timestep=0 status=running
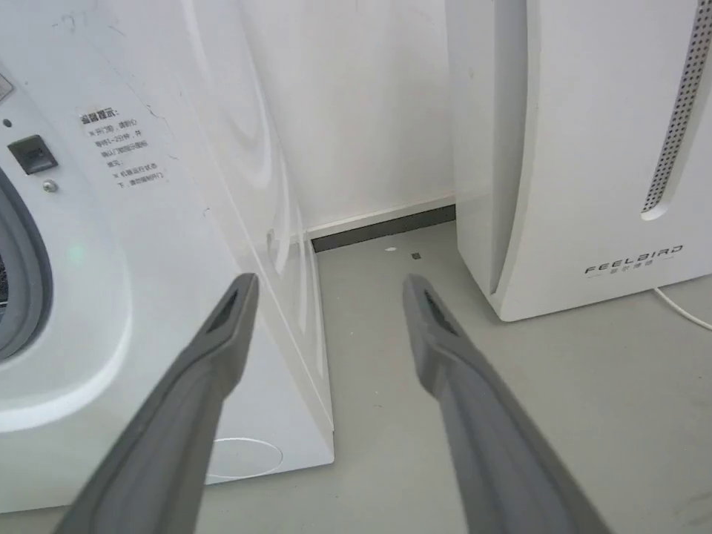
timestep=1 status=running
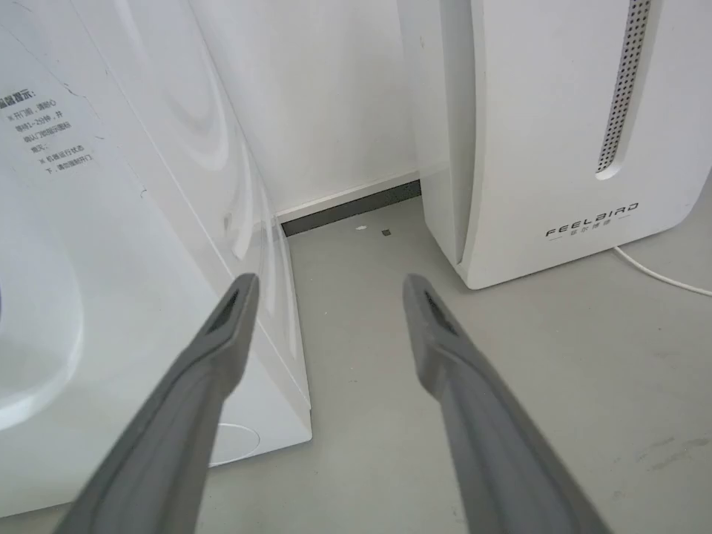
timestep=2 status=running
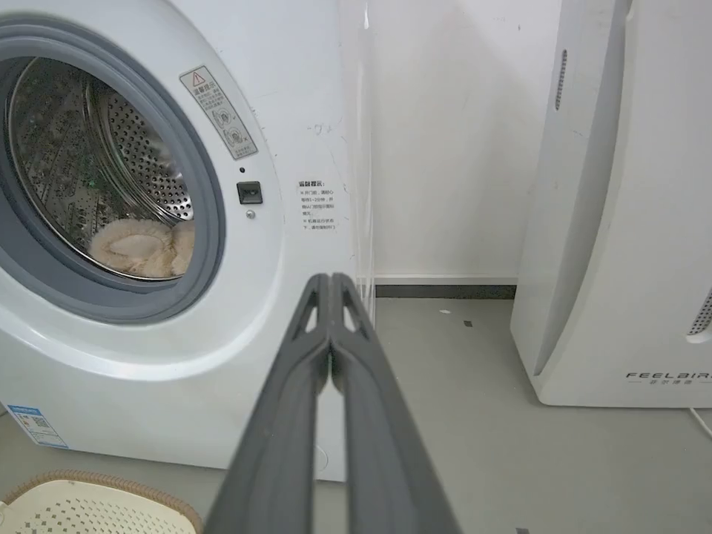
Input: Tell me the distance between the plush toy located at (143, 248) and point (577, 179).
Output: 24.6 inches
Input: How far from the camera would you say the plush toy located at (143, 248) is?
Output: 20.9 inches
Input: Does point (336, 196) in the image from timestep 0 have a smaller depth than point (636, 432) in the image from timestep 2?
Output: Nope
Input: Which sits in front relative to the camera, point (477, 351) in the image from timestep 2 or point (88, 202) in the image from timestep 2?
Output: Point (88, 202) in the image from timestep 2
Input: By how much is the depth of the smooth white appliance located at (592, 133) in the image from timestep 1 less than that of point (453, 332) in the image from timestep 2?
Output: 16.5 inches
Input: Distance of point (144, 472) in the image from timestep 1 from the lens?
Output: 2.1 inches
